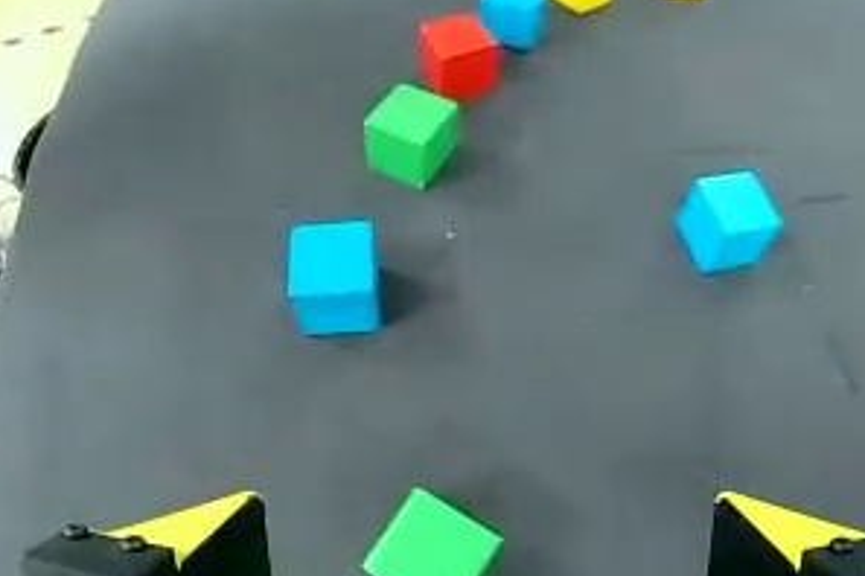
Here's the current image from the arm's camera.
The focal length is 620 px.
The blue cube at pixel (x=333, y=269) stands 0.030 m high.
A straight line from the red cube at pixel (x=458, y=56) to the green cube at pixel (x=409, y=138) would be 0.060 m long.
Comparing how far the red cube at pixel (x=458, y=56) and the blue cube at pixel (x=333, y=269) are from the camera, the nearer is the blue cube.
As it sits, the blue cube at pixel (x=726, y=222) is 0.029 m tall.
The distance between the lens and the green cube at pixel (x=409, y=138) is 0.243 m.
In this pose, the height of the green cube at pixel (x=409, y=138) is 0.028 m.
